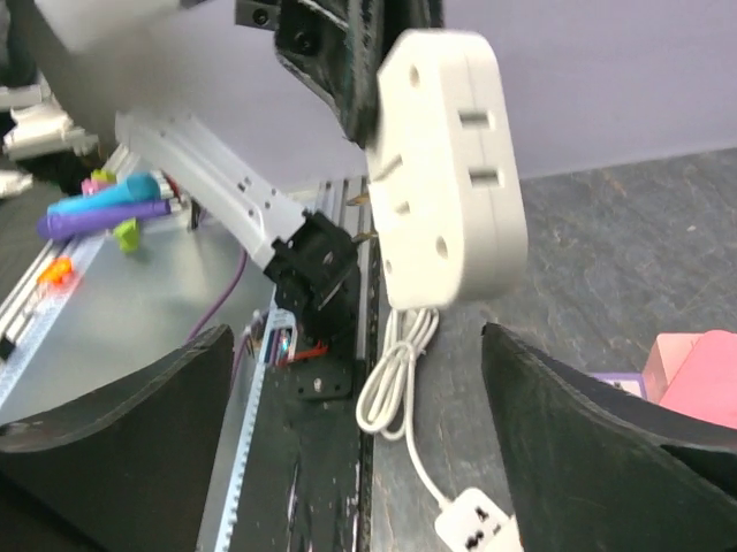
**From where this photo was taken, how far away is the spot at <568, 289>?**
0.560 m.

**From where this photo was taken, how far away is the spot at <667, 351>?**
0.378 m.

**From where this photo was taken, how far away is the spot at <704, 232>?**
0.577 m.

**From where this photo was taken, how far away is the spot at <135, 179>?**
0.856 m.

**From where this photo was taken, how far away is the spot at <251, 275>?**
0.693 m.

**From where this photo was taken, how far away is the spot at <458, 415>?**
0.479 m.

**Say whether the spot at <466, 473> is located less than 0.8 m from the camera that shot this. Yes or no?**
Yes.

